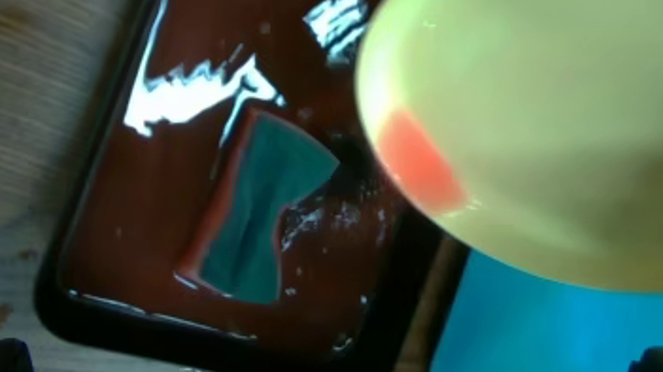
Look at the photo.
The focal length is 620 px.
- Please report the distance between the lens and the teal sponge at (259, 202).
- 13.0 inches.
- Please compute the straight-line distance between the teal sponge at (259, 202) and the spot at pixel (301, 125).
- 1.9 inches.
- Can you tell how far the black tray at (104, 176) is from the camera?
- 11.9 inches.
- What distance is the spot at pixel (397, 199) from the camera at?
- 14.3 inches.
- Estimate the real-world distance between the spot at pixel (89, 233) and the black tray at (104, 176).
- 1.1 inches.
